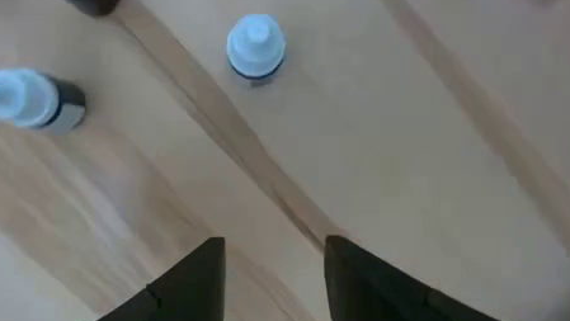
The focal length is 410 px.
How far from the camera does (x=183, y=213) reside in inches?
6.30

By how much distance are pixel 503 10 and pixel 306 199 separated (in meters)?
0.103

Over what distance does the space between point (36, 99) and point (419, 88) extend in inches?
5.34

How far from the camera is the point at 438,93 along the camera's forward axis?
166mm

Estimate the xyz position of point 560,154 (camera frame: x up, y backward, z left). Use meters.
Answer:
(0.002, -0.172, -0.107)

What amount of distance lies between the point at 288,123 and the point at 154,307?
0.351 feet

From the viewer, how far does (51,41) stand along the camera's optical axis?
0.153m

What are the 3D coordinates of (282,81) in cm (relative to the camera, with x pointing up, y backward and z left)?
(3.0, -16.1, 0.2)

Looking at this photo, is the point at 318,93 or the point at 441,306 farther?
the point at 318,93

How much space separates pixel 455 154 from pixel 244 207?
85 millimetres

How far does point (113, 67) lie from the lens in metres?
0.155

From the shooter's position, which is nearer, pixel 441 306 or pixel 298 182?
pixel 441 306

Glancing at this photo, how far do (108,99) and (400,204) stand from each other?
0.400 ft

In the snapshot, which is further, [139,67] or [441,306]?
[139,67]

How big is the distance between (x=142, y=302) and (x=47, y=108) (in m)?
0.089

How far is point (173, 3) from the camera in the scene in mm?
156

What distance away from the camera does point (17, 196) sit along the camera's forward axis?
154 millimetres

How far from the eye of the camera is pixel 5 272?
15.4cm

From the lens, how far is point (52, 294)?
157 mm

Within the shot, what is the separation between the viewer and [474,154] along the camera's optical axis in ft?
0.554

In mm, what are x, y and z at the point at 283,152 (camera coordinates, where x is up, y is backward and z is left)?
(3, -162, 1)
